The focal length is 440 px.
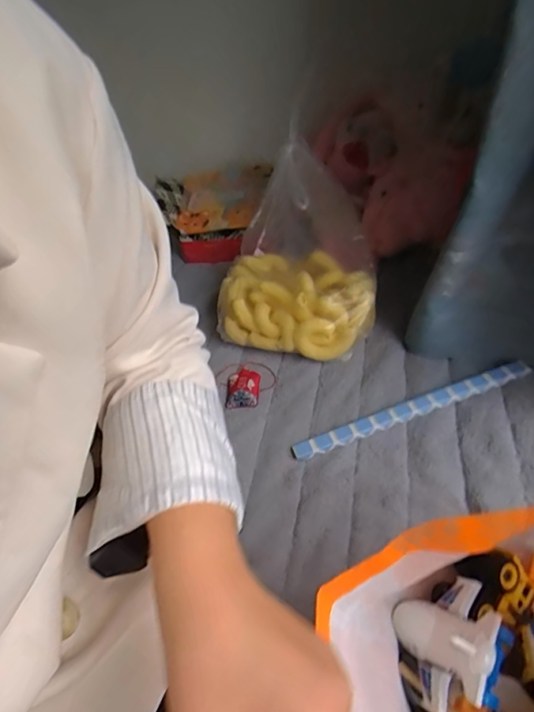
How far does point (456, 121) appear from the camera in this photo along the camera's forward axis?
874mm

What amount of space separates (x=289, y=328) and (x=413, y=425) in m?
0.255

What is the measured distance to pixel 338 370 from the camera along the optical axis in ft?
2.556

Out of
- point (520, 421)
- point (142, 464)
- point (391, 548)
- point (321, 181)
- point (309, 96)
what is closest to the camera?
point (142, 464)

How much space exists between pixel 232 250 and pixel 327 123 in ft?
1.608

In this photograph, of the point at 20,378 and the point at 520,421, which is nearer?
the point at 20,378

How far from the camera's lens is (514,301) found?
2.258 ft

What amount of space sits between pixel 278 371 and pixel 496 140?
1.534ft

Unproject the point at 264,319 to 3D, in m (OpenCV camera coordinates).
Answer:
(-0.005, -0.065, 0.784)

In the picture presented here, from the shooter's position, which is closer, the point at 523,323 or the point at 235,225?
the point at 523,323

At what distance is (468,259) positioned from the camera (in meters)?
0.620

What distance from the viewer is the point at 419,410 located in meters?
0.683

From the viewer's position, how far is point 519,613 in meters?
0.464

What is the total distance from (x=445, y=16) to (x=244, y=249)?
0.530 meters

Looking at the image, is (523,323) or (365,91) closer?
(523,323)

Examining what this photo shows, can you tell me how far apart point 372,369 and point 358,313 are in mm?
104

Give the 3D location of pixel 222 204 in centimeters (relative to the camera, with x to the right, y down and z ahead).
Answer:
(-10.7, -36.2, 105.9)

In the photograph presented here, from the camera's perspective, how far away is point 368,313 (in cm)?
74.2

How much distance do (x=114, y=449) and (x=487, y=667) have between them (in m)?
0.365

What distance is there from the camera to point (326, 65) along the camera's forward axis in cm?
103.7

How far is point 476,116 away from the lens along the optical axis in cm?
82.6

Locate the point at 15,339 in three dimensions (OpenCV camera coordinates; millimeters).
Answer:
(-89, -6, 157)

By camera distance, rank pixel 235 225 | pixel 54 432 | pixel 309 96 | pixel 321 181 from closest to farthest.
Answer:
pixel 54 432 < pixel 321 181 < pixel 235 225 < pixel 309 96
